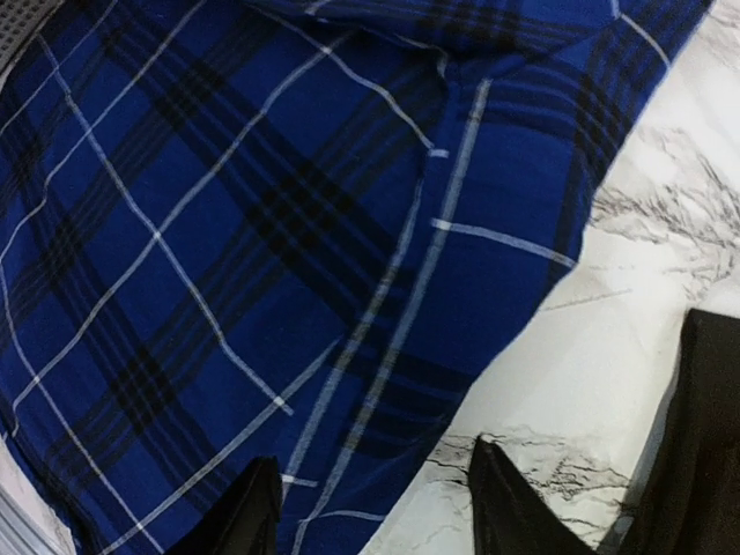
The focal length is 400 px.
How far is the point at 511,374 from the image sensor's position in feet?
0.485

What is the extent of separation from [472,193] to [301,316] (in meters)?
0.082

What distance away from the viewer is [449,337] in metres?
0.134

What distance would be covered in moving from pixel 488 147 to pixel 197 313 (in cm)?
14.1

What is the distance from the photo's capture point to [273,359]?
0.161 metres

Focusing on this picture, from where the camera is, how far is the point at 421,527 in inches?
5.81

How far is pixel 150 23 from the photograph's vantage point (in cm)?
20.6

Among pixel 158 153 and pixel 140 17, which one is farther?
pixel 140 17

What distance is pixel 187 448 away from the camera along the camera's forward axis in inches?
6.49

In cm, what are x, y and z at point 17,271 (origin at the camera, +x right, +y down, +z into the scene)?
(-23.6, -0.2, 20.4)

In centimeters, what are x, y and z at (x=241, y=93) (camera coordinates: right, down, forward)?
(-6.1, -9.2, 18.2)

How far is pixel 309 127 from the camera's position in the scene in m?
0.170

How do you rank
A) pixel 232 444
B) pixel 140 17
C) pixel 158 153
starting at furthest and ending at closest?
pixel 140 17
pixel 158 153
pixel 232 444

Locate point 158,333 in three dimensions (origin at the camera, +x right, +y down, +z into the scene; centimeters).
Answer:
(-9.8, 2.9, 17.5)

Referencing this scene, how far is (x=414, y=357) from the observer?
0.137 m

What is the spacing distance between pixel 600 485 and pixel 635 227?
0.112 metres

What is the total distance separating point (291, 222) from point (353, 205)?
2.7 centimetres

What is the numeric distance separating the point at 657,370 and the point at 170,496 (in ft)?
0.774

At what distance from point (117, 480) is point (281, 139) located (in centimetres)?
20.0

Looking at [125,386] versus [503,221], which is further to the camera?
[125,386]

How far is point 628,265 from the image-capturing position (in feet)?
0.465

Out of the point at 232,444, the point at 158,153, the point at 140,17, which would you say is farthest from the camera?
the point at 140,17

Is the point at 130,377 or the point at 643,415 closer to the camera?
the point at 643,415
